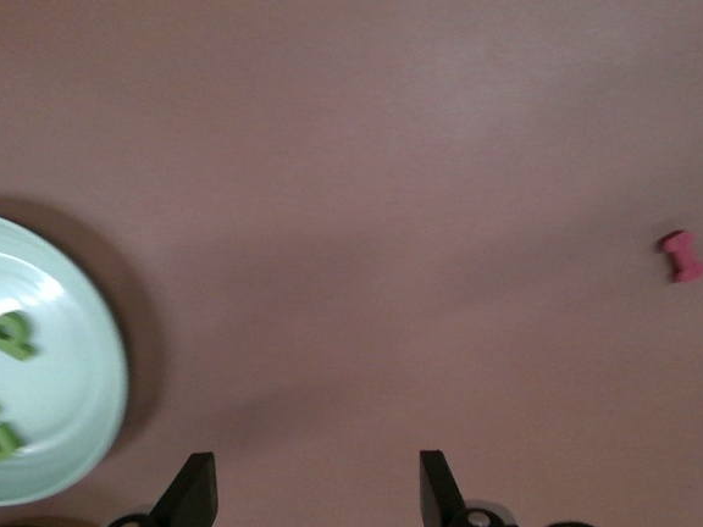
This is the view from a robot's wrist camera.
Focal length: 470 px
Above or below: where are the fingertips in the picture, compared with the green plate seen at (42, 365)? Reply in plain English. The fingertips appear below the green plate seen at (42, 365) in the picture.
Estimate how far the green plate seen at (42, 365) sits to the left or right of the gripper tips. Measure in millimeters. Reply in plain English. The side-to-side move that centers the gripper on the green plate seen at (42, 365) is 194 mm to the left.
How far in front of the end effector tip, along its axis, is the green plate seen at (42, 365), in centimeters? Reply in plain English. Counting only the direction the gripper points, the green plate seen at (42, 365) is ahead of the jaw tips by 15.3 cm.
